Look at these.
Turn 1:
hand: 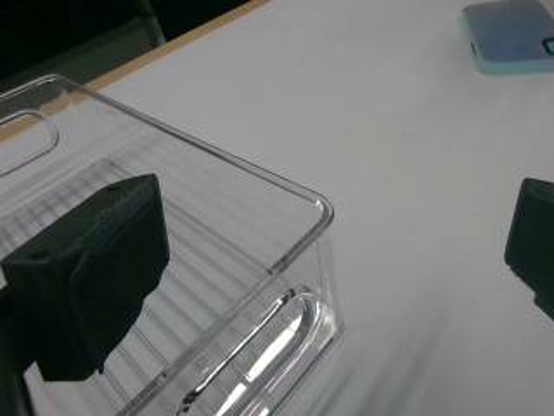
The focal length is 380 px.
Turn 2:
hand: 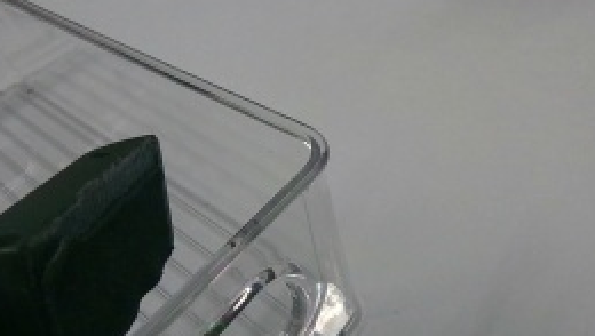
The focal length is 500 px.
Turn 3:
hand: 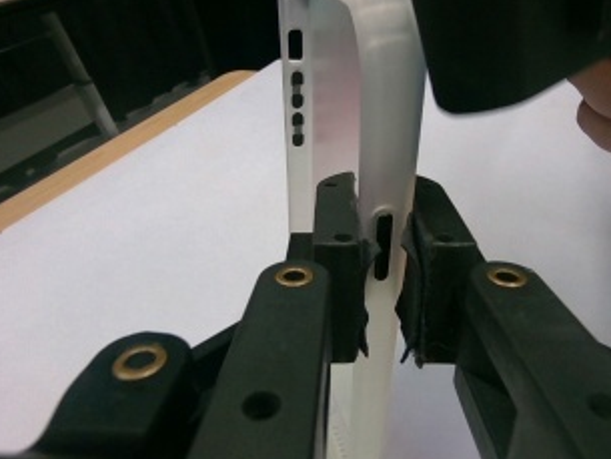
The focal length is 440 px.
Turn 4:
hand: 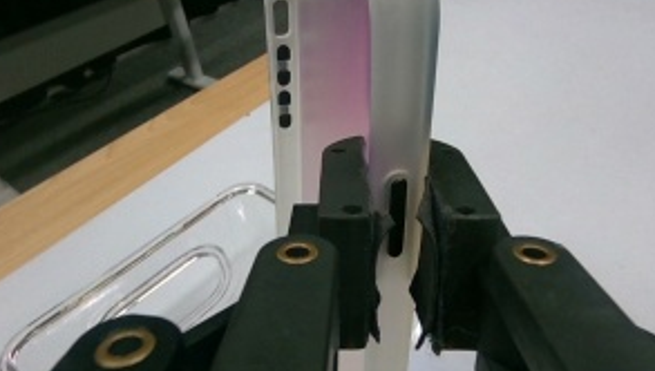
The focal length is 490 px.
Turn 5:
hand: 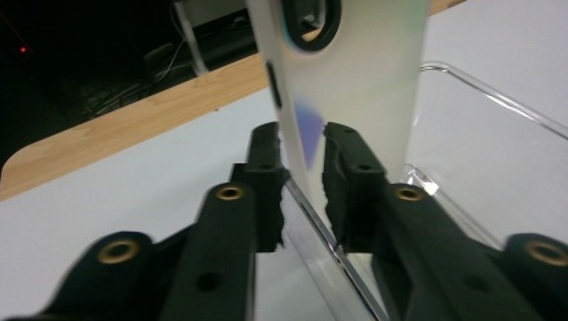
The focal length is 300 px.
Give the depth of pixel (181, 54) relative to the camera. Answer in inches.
Somewhere near 63.5 in.
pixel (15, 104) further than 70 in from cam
No.
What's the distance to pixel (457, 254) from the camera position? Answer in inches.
It's about 2.2 in away.
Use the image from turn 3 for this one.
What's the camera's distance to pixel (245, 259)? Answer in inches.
11.8 in from the camera.
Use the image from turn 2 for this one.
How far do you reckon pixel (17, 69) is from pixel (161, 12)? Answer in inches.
It comes to 3.5 in.
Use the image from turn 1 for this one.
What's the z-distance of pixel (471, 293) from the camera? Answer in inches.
Maybe 6.6 in.
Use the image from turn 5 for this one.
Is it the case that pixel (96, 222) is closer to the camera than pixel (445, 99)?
Yes.
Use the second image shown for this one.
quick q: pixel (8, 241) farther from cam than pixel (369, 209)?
No.
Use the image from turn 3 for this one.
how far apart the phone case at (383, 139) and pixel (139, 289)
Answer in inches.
I'd say 9.9 in.
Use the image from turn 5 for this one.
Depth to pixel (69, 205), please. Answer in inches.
Close to 8.3 in.
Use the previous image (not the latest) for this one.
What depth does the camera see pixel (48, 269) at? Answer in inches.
I'd say 10.8 in.
